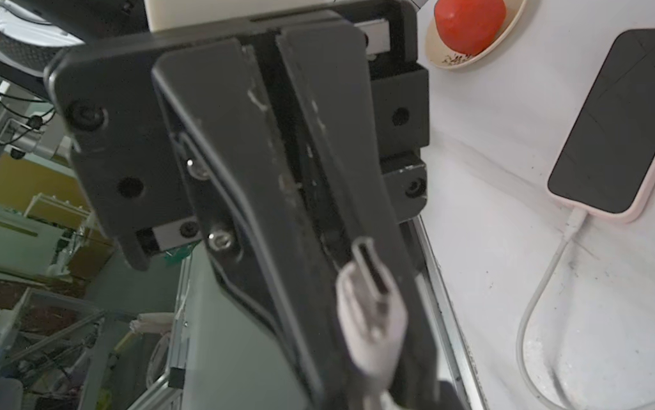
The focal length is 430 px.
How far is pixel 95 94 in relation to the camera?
0.337ft

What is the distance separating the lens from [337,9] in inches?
4.37

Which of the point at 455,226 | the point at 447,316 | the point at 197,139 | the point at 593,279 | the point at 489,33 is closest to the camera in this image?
the point at 197,139

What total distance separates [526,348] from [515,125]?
19.4 centimetres

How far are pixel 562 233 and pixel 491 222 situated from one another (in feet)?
0.229

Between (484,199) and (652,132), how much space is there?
15.2cm

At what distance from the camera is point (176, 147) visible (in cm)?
10.1

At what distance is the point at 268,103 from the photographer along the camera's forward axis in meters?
0.094

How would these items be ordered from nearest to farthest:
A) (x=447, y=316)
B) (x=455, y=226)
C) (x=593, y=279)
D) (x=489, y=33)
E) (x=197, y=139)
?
1. (x=197, y=139)
2. (x=593, y=279)
3. (x=447, y=316)
4. (x=455, y=226)
5. (x=489, y=33)

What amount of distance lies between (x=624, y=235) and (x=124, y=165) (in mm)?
315

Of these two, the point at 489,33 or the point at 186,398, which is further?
the point at 186,398

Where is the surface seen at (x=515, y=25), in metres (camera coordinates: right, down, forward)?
(0.210, -0.187, 0.441)

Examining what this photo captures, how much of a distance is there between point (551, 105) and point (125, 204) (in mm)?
372

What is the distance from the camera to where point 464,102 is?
46.8cm

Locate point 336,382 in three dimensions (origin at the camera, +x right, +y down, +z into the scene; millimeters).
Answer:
(2, 27, 74)

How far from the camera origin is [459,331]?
1.229 ft

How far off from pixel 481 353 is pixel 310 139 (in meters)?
0.318

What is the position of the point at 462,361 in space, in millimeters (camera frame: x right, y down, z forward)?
(115, 121, 363)

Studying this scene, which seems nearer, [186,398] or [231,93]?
[231,93]

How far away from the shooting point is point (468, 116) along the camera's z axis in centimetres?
45.5

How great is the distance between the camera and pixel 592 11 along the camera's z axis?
0.367 meters

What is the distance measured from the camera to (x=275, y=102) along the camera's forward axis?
10.1 centimetres

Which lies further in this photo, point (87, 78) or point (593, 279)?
point (593, 279)
